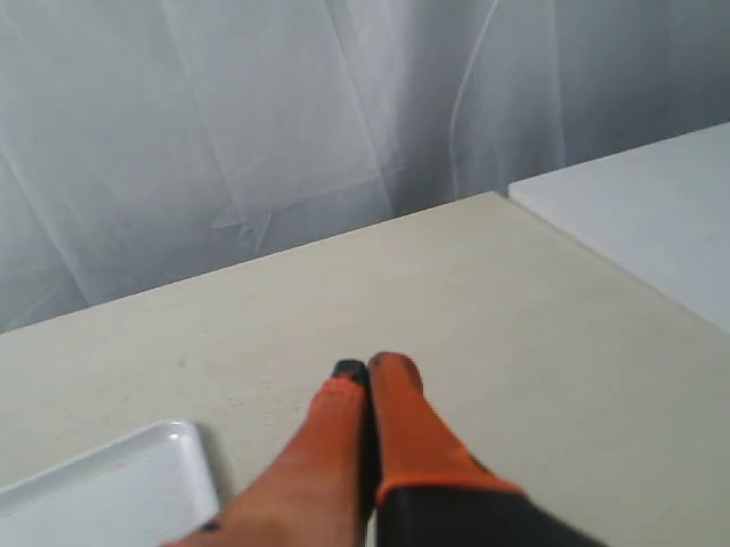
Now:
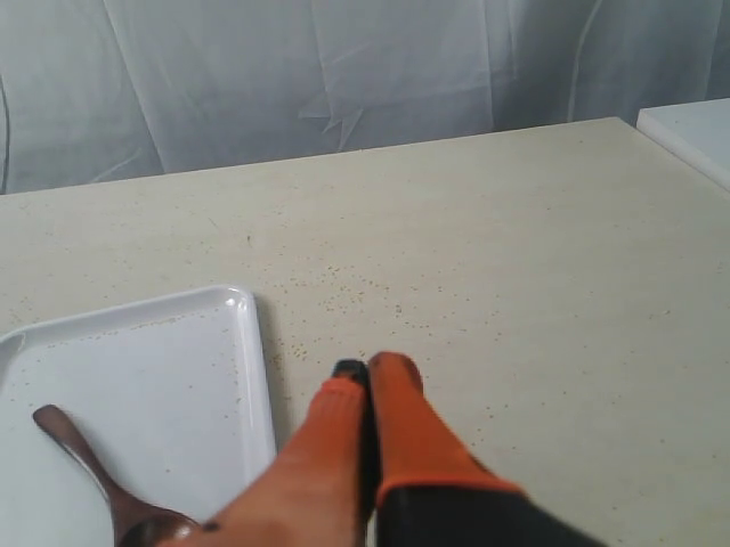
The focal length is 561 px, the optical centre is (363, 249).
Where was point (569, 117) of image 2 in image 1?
[456, 196]
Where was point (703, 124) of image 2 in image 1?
[561, 192]
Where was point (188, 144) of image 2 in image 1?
[106, 270]
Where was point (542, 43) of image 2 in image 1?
[419, 135]
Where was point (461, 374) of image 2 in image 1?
hidden
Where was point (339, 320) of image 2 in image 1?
[279, 434]
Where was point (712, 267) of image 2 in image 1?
[582, 325]
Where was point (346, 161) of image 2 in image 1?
[263, 267]
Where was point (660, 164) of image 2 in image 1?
[532, 233]
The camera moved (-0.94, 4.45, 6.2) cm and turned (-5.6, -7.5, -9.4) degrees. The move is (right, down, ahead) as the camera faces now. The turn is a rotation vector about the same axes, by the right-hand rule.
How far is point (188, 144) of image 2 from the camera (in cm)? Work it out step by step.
In image 1: (106, 270)
Lens distortion: small
With the camera's turn undone = (106, 270) rotated by (5.6, 7.5, 9.4) degrees = (193, 181)
Disparity in y = 181 - 144 = 37 px
Pixels from centre = 181 - 249 = -68 px
Depth = (focal length · move down - pixels from centre · move ahead) / disparity = (561 · 4.45 - (-68) · 6.2) / 37 = (2496.45 - (-421.6)) / 37 = 2918.05 / 37 = 78.9 cm
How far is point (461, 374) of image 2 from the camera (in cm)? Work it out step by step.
In image 1: hidden, so can't triangulate
Depth ≈ 36.7 cm
